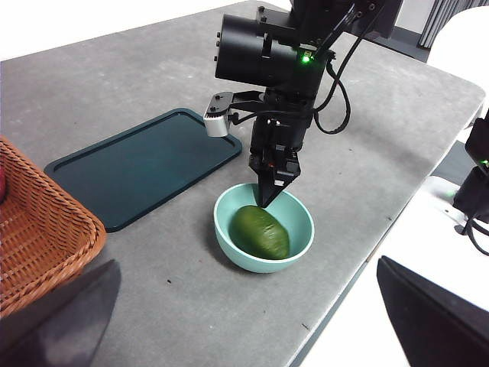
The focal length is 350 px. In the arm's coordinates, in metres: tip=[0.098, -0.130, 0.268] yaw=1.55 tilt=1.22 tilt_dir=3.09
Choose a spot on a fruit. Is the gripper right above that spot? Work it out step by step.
Fruit: at (260, 231)
Where the gripper would land: below the picture
Error right in the picture: about 0.027 m
Error up in the picture: about 0.199 m
Picture right, in the arm's axes = (cos(yaw), sin(yaw)) = (cos(1.55), sin(1.55)) = (0.021, 1.000)
Picture up, in the arm's axes = (-sin(yaw), cos(yaw)) = (-1.000, 0.021)
Move = error right * picture right + error up * picture up = 0.027 * (0.021, 1.000) + 0.199 * (-1.000, 0.021) = (-0.198, 0.031) m
Goal = tip + move = (0.098, -0.130) + (-0.198, 0.031) = (-0.100, -0.099) m
Distance to move = sqrt((-0.198)^2 + 0.031^2) = 0.200 m
Lined up (within 0.02 m)? 0.200 >= 0.02, so no
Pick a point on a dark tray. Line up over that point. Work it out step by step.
Dark tray: at (145, 164)
Where the gripper would land: below the picture
Error right in the picture: about -0.143 m
Error up in the picture: about 0.347 m
Picture right, in the arm's axes = (cos(yaw), sin(yaw)) = (cos(1.55), sin(1.55)) = (0.021, 1.000)
Picture up, in the arm's axes = (-sin(yaw), cos(yaw)) = (-1.000, 0.021)
Move = error right * picture right + error up * picture up = -0.143 * (0.021, 1.000) + 0.347 * (-1.000, 0.021) = (-0.350, -0.136) m
Goal = tip + move = (0.098, -0.130) + (-0.350, -0.136) = (-0.252, -0.266) m
Distance to move = sqrt((-0.350)^2 + (-0.136)^2) = 0.375 m
Lined up before the move (within 0.02 m)? 0.375 >= 0.02, so no
